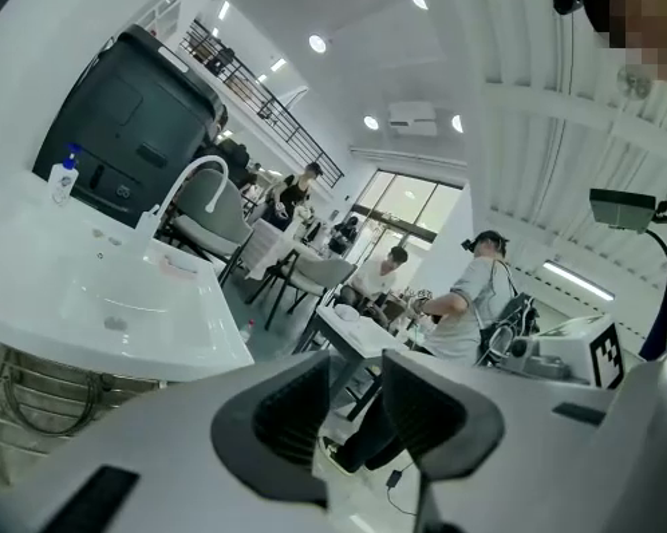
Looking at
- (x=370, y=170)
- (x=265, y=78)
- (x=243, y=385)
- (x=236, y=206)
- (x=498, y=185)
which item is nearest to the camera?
(x=243, y=385)

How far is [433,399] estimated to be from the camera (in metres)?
0.066

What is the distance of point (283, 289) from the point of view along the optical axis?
152.7cm

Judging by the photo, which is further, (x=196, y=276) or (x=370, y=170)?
(x=370, y=170)

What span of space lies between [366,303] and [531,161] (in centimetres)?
220.8

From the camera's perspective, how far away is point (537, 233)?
1.894 meters

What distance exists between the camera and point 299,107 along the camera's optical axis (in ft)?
15.632

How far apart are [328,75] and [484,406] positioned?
6576 millimetres

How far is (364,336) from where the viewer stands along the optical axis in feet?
3.655

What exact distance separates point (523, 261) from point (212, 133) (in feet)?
15.240

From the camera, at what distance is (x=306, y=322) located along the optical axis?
2128 millimetres

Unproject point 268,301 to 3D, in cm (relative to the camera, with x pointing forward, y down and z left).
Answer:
(197.6, 35.3, 64.3)

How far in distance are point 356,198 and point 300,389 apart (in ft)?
23.079

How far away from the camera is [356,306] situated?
1.937m

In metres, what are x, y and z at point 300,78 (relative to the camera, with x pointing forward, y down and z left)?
(4.301, -5.166, 1.050)

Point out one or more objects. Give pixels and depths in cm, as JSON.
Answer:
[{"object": "soap", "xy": [178, 261], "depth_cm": 56.6}]

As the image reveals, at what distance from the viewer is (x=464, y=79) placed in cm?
97.0

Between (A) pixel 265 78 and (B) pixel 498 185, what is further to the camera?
(A) pixel 265 78
